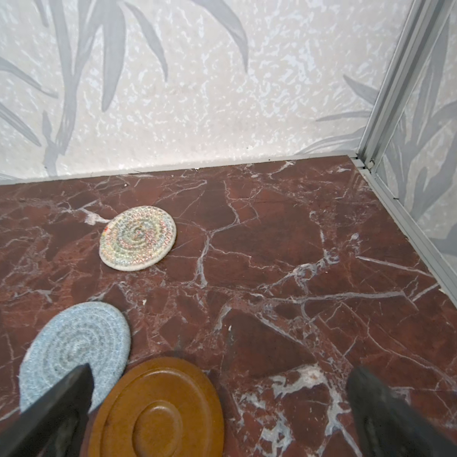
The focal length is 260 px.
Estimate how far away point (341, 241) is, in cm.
34.1
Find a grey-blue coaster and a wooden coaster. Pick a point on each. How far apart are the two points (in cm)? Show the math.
Grey-blue coaster: pixel (85, 335), depth: about 27.0 cm
Wooden coaster: pixel (161, 416), depth: about 22.0 cm
Gap in the image plane: about 10.1 cm
Depth gap = 27.0 - 22.0 = 5.0 cm
Straight-line distance = sqrt(gap in the image plane^2 + depth gap^2) = sqrt(10.1^2 + 5.0^2) = 11.3 cm
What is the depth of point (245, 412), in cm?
22.5
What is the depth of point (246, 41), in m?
0.379
